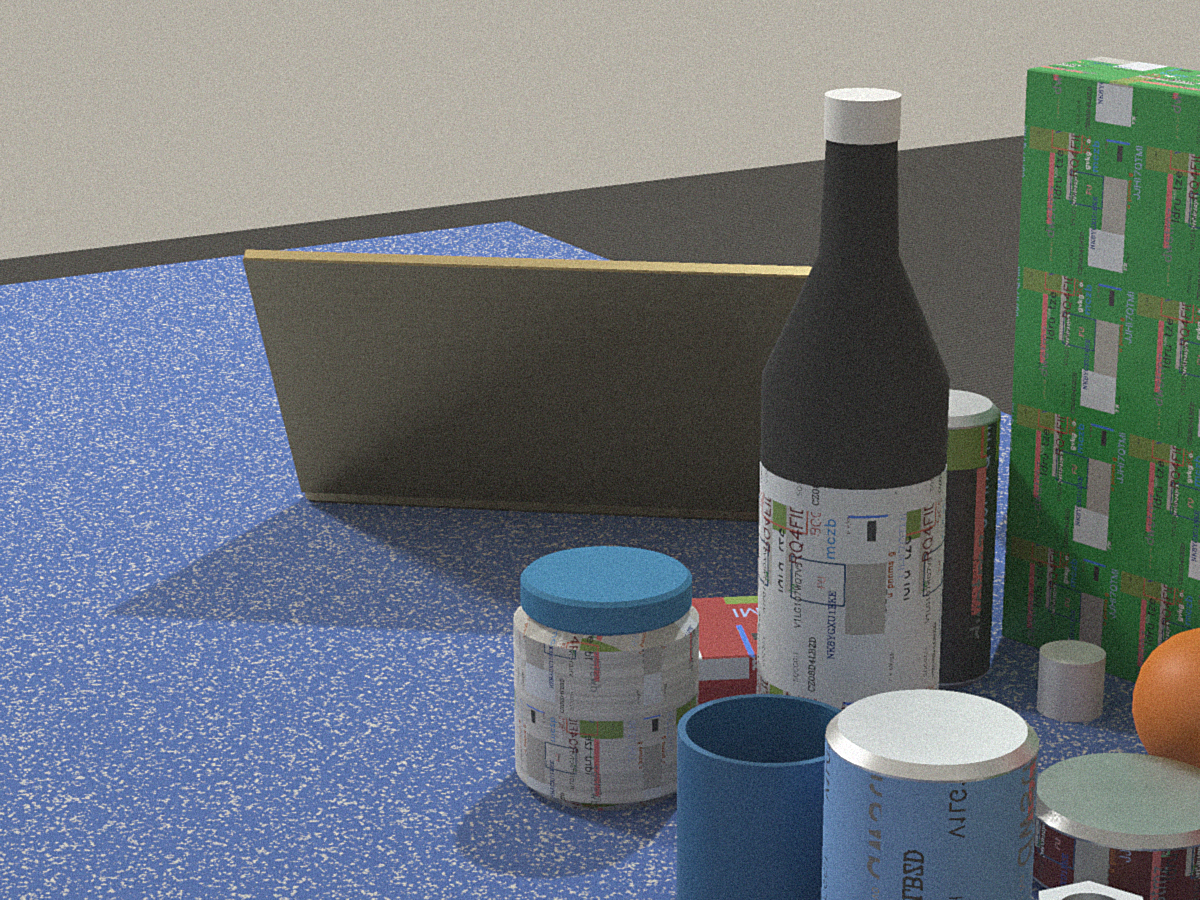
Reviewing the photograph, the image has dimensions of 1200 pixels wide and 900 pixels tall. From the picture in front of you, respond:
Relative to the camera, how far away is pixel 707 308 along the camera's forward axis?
1.347 m

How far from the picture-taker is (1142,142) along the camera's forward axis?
1177 millimetres

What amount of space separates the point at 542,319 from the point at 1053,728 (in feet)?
1.153

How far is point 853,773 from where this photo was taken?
0.901 meters

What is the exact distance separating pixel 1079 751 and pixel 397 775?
0.302 m

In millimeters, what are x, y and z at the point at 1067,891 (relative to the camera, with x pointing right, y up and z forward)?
(176, -167, 995)

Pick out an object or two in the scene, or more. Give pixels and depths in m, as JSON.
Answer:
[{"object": "laptop", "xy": [522, 380], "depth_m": 1.406}, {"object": "jar", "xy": [603, 675], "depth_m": 1.087}]

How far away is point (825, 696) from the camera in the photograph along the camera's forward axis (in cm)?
107.2

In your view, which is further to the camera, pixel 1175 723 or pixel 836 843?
pixel 1175 723

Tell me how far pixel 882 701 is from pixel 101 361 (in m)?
0.973

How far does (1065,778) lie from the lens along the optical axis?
1.057m

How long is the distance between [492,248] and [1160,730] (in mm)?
1094

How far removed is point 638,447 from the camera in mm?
1435

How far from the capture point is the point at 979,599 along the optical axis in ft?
4.021

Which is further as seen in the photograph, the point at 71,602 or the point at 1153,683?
the point at 71,602

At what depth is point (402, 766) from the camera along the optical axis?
1.156m

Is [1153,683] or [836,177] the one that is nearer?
[836,177]

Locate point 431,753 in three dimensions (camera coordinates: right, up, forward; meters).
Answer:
(-0.075, -0.135, 1.169)
